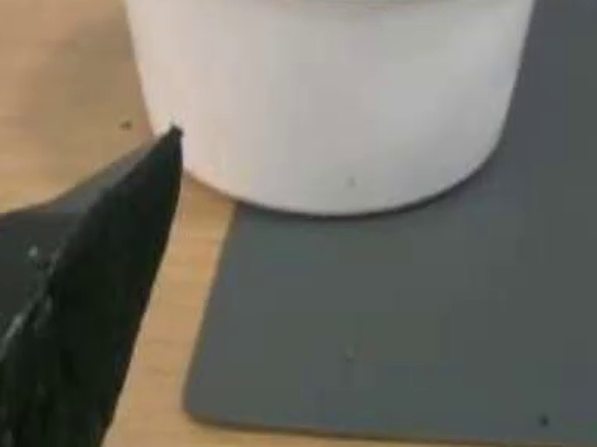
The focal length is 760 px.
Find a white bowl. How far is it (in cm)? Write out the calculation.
Location: (347, 91)
Edge pixels: (128, 18), (529, 18)
Apparent size = 529 − 128 = 401 px
Actual size ≈ 17.9 cm
Distance from the camera = focal length × actual size ÷ apparent size = 760 × 17.9 ÷ 401 = 33.9 cm
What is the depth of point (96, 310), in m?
0.100
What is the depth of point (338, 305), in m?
0.312
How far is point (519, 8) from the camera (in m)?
0.348
